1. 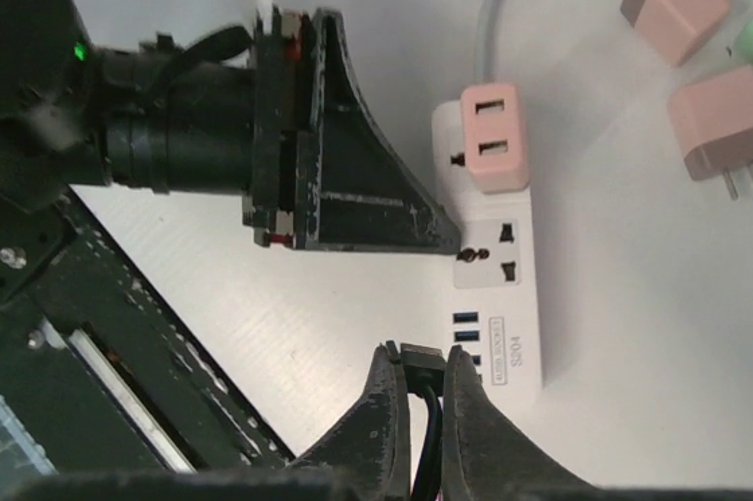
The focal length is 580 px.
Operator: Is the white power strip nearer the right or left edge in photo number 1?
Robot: right
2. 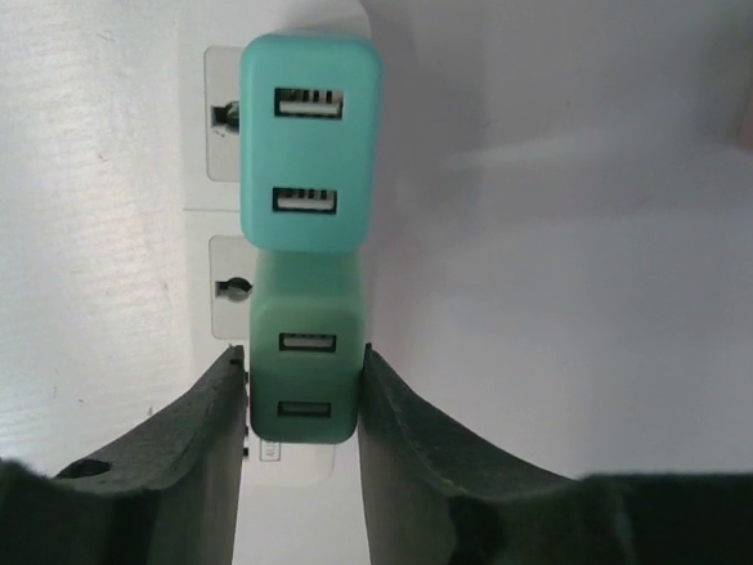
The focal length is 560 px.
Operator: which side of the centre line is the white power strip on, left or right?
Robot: left
